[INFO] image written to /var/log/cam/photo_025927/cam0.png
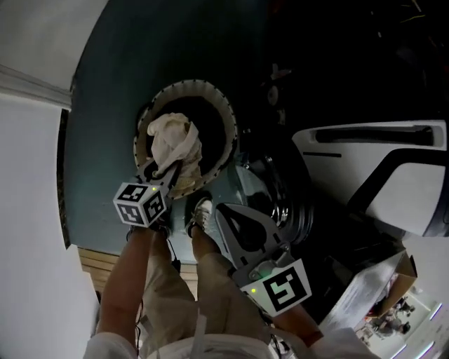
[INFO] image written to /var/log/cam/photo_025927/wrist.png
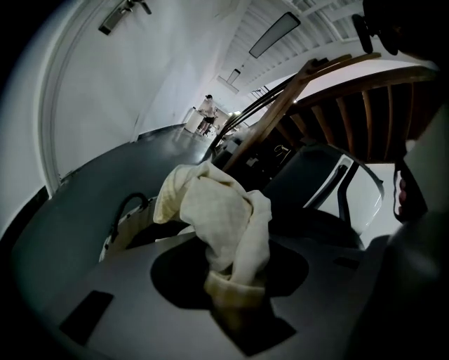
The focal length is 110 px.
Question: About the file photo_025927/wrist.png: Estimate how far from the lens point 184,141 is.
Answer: around 2.25m

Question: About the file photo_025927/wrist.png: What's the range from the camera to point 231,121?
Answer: around 2.60m

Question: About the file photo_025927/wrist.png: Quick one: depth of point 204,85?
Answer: around 2.55m

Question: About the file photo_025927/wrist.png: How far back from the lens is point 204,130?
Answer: around 4.08m

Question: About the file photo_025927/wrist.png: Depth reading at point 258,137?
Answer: around 1.17m

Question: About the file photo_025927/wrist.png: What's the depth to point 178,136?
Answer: around 2.23m

